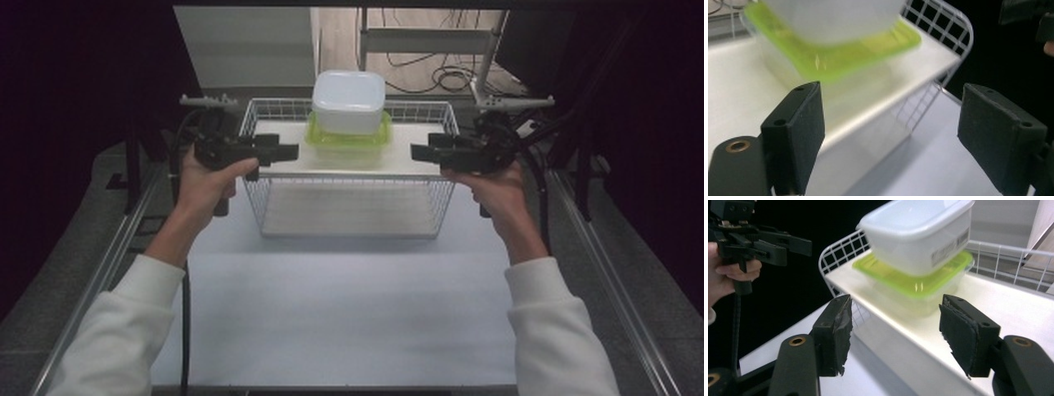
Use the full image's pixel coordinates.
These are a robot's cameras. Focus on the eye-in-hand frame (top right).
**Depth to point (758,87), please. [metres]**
Depth: 0.215 metres.

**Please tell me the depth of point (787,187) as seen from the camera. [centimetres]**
7.9 centimetres, roughly.

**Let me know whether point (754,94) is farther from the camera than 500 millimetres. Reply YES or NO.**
NO

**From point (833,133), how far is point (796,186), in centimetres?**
Around 12.4 centimetres.

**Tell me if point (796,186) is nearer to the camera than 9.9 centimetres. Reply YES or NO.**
YES

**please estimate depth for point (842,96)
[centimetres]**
23.6 centimetres.

